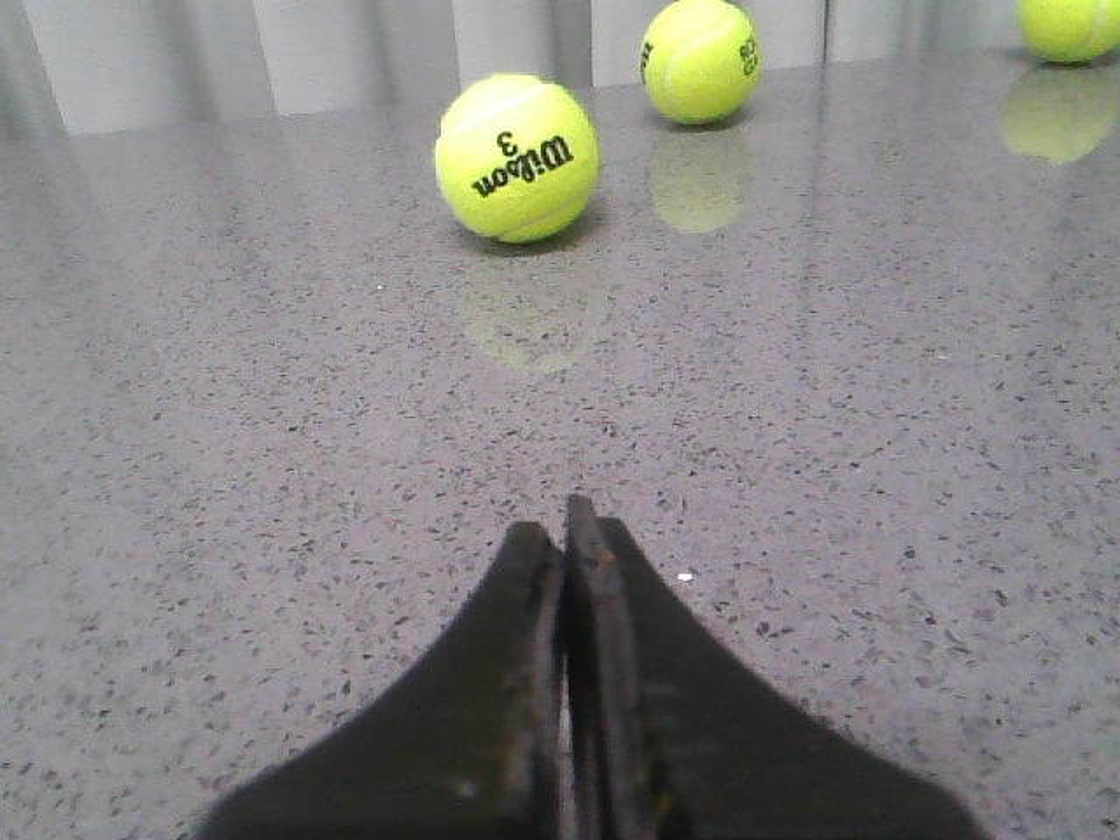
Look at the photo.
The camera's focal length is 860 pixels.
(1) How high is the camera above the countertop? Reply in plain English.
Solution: The lens's height over the countertop is 13.8 centimeters.
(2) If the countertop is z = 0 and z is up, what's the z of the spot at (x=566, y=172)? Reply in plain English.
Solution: Relative to the countertop, the height of the spot at (x=566, y=172) is 3.3 centimeters.
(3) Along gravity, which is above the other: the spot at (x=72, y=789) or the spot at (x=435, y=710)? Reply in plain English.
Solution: The one that's higher is the spot at (x=435, y=710).
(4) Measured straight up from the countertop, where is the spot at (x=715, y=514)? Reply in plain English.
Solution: Relative to the countertop, the height of the spot at (x=715, y=514) is 0.0 centimeters.
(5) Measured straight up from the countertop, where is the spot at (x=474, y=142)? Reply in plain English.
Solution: The spot at (x=474, y=142) is 4.8 centimeters above the countertop.
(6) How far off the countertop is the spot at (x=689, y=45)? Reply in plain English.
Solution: Measured up from the countertop, the spot at (x=689, y=45) is at 4.7 centimeters.
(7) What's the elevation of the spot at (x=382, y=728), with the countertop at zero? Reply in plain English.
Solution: The spot at (x=382, y=728) is 8.0 centimeters above the countertop.
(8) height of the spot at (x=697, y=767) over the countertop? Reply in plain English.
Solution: Relative to the countertop, the height of the spot at (x=697, y=767) is 8.0 centimeters.
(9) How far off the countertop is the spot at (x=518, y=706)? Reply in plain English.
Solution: The spot at (x=518, y=706) is 7.8 centimeters above the countertop.
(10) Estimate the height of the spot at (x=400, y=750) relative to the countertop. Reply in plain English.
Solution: The spot at (x=400, y=750) is 8.2 centimeters above the countertop.
